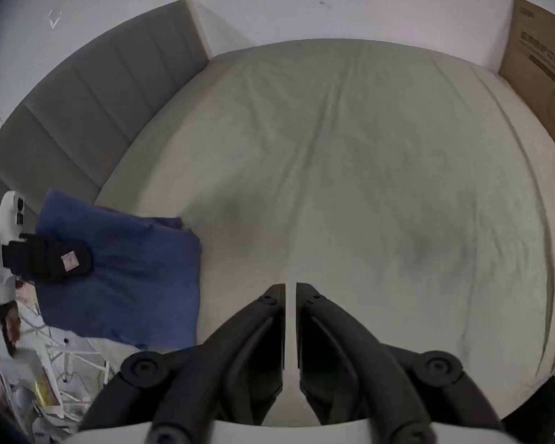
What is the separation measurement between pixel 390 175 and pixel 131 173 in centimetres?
54.7

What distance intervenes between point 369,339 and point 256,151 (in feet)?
1.08

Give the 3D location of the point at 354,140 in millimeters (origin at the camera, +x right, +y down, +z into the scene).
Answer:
(129, -135, 304)

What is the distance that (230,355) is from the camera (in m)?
0.05

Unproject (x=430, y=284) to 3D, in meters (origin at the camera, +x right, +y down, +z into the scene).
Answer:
(0.178, 0.079, 0.188)

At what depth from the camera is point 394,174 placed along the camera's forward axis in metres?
0.26

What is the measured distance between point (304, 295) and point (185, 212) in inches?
10.73

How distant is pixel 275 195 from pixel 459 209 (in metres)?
0.28

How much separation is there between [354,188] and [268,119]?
0.755 ft

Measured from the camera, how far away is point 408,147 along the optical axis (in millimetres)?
277

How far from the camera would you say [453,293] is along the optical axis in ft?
0.57

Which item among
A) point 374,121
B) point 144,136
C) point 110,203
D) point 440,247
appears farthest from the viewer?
point 144,136

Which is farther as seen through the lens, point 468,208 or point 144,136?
point 144,136

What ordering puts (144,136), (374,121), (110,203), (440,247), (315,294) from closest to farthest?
(315,294), (440,247), (374,121), (110,203), (144,136)

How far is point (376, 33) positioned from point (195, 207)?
0.96 m

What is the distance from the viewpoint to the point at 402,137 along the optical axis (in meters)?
0.29

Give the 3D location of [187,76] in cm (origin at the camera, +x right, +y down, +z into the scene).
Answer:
(-37.8, -58.0, 63.2)

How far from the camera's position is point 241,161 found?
0.33 meters

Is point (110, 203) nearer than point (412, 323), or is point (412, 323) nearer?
point (412, 323)

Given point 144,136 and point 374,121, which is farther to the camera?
point 144,136

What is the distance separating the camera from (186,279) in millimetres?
234

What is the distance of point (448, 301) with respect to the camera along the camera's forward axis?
6.80 inches

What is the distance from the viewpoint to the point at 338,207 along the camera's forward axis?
25.8 cm
